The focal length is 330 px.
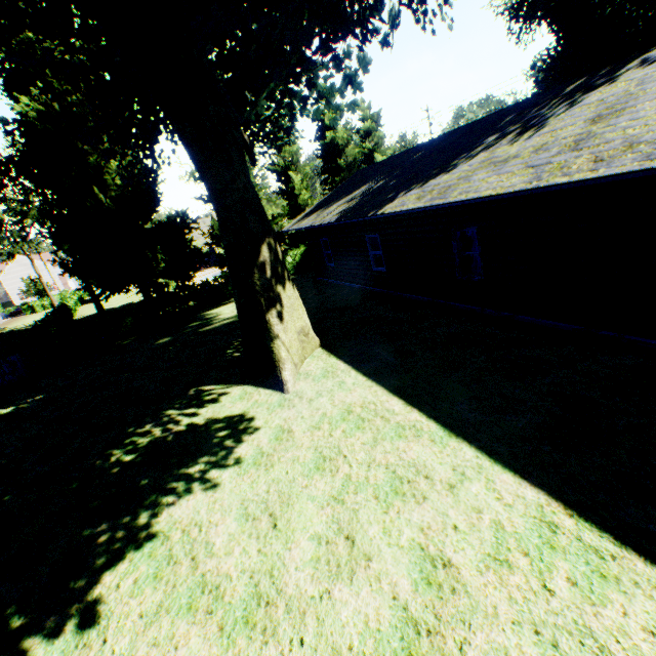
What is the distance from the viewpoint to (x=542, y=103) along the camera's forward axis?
10.0 meters

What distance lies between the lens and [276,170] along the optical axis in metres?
26.3

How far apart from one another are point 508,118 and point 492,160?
3819 mm

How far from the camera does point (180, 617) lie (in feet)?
13.7

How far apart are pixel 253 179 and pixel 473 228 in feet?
60.3

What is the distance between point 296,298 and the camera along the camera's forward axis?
1016cm

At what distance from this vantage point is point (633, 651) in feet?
9.53

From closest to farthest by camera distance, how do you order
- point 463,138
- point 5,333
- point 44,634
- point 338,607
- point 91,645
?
point 338,607 → point 91,645 → point 44,634 → point 463,138 → point 5,333

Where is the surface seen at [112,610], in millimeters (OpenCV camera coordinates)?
(-2960, 3874, 4500)

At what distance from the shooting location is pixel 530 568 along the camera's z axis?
368cm

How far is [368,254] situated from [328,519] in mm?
11804

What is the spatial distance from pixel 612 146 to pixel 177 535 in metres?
9.90

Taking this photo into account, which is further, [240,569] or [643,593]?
[240,569]

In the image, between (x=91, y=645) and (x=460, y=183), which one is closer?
(x=91, y=645)

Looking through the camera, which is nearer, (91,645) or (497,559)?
(497,559)

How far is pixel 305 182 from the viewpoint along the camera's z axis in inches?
1048

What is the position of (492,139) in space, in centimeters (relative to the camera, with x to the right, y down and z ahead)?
(502, -573, 1000)

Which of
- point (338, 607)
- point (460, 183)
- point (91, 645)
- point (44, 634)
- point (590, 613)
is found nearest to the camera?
point (590, 613)

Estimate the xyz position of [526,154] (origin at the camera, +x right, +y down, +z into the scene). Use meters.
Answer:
(4.60, -4.03, 7.60)

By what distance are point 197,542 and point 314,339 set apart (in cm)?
659

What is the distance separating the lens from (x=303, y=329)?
10.4m

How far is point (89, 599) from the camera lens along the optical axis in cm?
475

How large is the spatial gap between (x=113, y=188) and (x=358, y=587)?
2859 cm
